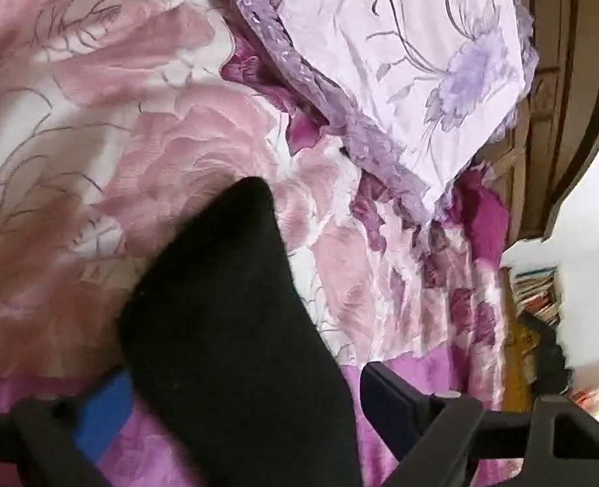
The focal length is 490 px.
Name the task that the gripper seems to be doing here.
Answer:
Handling a black cloth
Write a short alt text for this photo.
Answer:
Gripper over a floral bed
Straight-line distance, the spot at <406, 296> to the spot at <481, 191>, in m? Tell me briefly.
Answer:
Approximately 0.554 meters.
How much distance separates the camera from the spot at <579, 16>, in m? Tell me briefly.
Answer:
Roughly 0.841 meters from the viewpoint.
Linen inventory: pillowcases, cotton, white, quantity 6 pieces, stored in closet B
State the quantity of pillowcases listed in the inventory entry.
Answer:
6 pieces
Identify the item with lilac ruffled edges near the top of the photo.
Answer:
It looks like a pillow or cushion with a floral design.
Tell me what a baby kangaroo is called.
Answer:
A baby kangaroo is called a joey.
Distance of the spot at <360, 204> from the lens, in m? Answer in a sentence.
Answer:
The depth is 0.474 meters.
